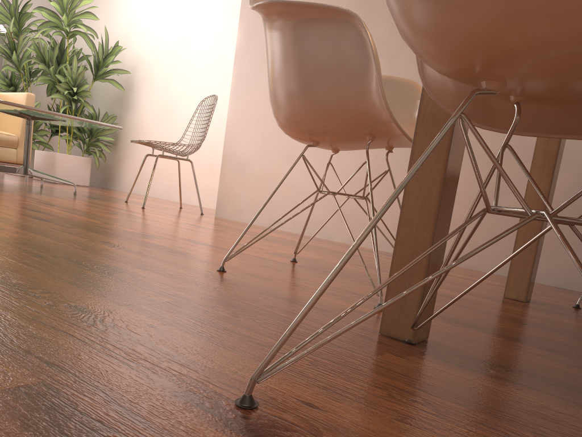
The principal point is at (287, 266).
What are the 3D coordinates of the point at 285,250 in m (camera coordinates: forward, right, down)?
(2.21, -0.01, -0.07)

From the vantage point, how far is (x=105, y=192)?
16.1 feet

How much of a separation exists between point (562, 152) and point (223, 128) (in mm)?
3407

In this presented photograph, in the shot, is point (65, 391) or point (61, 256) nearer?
point (65, 391)

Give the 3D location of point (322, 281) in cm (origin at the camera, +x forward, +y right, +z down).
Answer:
(154, 11, 4)

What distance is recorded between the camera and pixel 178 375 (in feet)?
2.14

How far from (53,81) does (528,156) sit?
5.02 metres

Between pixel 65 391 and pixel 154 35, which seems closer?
pixel 65 391

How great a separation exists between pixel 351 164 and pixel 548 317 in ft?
5.67

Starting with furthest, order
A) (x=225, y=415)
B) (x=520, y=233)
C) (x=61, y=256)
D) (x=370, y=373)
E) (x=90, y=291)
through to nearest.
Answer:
(x=520, y=233) > (x=61, y=256) > (x=90, y=291) > (x=370, y=373) > (x=225, y=415)

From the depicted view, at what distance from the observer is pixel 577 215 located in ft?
7.53

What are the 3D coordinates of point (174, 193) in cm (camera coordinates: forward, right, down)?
(506, -114, -74)

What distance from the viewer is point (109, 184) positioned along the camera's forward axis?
5.73 meters

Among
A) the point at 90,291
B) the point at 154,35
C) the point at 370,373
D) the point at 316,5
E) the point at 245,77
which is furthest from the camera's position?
the point at 154,35

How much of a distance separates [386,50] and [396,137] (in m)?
1.76

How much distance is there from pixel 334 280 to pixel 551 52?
1.16m

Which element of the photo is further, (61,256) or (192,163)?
(192,163)

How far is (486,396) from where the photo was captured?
742mm

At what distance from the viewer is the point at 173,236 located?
211 cm

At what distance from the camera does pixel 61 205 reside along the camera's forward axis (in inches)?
111

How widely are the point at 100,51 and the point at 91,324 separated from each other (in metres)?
5.23

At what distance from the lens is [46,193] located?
353 centimetres

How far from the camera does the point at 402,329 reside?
982mm
